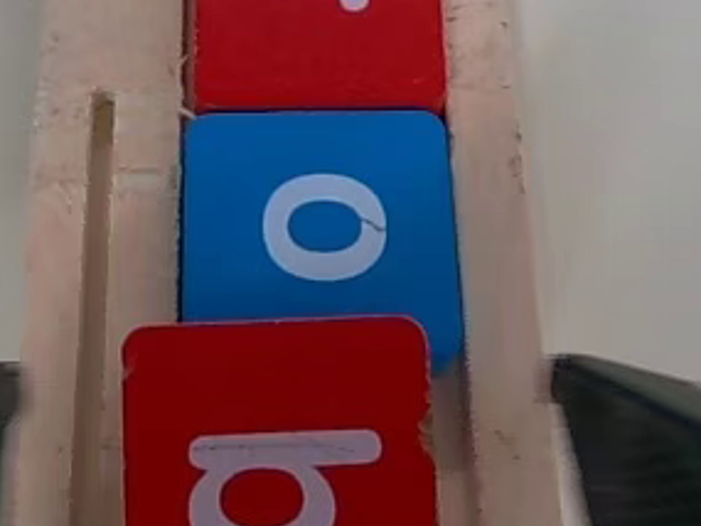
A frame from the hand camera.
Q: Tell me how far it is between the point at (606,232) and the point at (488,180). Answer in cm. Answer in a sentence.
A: A string stretched from the point at (606,232) to the point at (488,180) would measure 1.7cm.
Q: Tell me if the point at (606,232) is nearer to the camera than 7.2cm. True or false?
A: false
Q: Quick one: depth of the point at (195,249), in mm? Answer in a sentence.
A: Looking through the camera, the point at (195,249) is about 108mm away.
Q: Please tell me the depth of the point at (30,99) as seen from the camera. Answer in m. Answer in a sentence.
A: Looking through the camera, the point at (30,99) is about 0.126m away.
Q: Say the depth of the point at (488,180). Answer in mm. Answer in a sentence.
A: The point at (488,180) is at a depth of 123mm.
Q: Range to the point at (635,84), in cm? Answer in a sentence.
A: The point at (635,84) is at a depth of 13.4cm.
